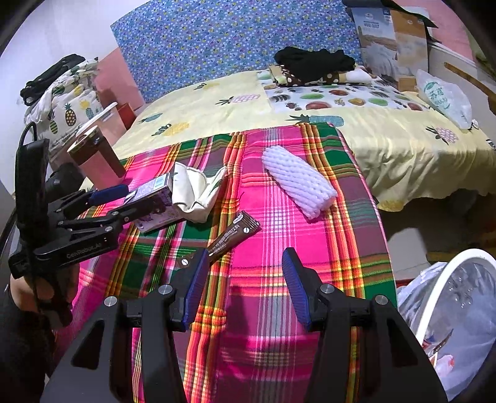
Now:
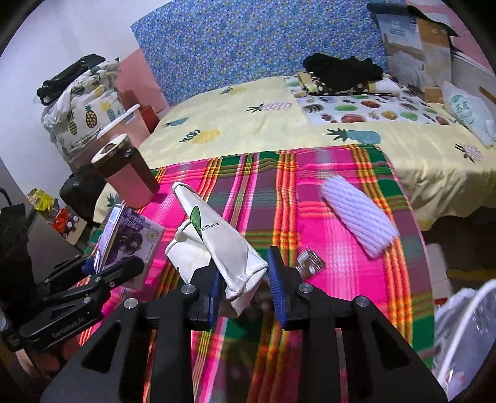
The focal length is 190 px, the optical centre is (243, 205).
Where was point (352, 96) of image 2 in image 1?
[321, 86]
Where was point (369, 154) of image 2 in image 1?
[319, 129]
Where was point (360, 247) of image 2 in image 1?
[298, 210]
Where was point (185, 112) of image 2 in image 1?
[160, 109]
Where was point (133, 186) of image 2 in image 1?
[102, 171]
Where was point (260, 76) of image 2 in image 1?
[234, 71]
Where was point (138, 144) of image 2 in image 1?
[115, 139]
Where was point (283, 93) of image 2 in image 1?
[254, 86]
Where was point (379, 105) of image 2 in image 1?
[347, 93]
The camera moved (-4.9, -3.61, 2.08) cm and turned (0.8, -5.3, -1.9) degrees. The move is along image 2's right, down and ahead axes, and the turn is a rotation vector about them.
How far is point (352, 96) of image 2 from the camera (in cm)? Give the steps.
Same point in image 1: (321, 86)
Lens distortion: too large to triangulate
Depth ≈ 65.5 cm
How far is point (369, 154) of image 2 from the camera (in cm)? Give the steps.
Same point in image 1: (319, 129)
Lens distortion: too large to triangulate
Depth ≈ 26.3 cm
